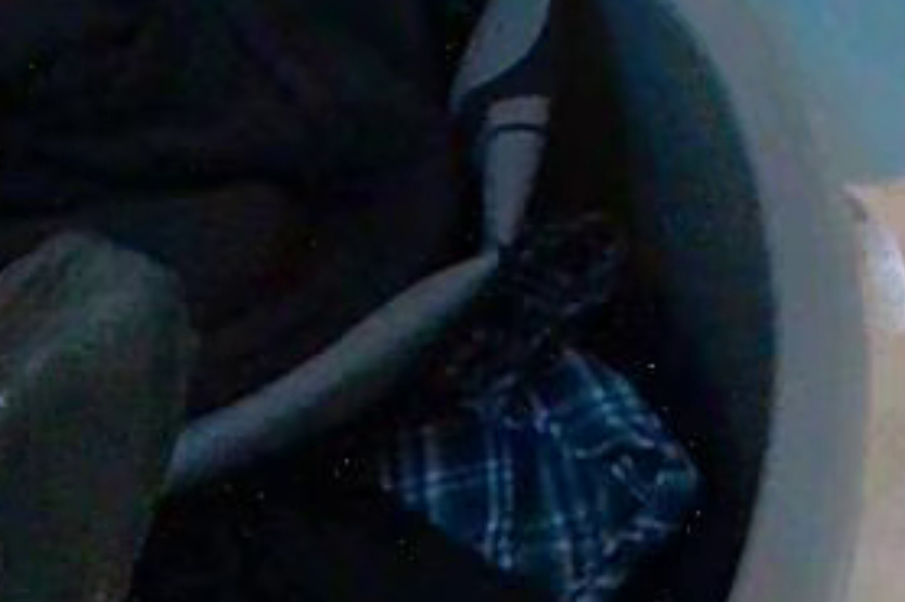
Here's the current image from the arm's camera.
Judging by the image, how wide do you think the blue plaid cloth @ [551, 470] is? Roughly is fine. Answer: About 2 inches.
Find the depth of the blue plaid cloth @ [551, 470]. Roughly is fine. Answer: 10 inches from the camera.
